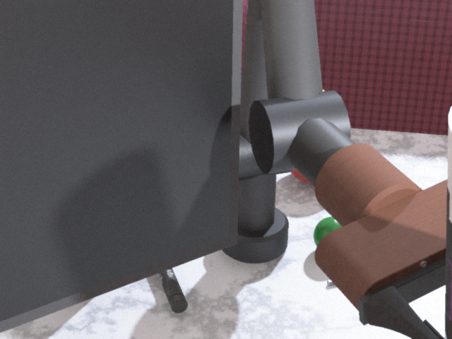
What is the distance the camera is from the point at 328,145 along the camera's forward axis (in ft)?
2.095

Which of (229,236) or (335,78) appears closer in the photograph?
(229,236)

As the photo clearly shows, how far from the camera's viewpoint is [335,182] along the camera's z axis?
0.608m

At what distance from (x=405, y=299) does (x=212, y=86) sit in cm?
23.8

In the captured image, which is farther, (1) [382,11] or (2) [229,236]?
(1) [382,11]

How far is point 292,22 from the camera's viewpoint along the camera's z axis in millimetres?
701

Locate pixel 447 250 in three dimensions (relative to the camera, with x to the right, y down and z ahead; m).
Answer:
(0.120, 0.044, 0.471)

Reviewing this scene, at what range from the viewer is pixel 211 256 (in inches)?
37.86

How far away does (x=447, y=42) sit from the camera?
1405mm

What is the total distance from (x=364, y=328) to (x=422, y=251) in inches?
13.16

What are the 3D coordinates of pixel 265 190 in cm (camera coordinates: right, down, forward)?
(4.2, 2.2, 92.0)

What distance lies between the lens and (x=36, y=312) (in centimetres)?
68.9

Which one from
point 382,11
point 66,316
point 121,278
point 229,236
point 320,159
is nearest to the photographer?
point 320,159

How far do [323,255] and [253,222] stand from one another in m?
0.372

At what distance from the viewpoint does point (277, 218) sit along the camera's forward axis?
965mm

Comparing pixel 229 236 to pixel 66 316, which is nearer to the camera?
pixel 229 236

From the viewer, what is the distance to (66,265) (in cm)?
68.4

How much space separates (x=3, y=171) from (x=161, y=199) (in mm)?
143

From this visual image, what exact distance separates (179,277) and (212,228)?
7.44 inches

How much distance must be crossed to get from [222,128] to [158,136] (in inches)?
2.38

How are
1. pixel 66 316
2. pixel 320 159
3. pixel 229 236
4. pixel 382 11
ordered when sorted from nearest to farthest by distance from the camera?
1. pixel 320 159
2. pixel 229 236
3. pixel 66 316
4. pixel 382 11

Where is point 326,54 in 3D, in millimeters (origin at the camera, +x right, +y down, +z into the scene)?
(168, -191, 1445)

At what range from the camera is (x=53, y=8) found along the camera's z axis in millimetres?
580
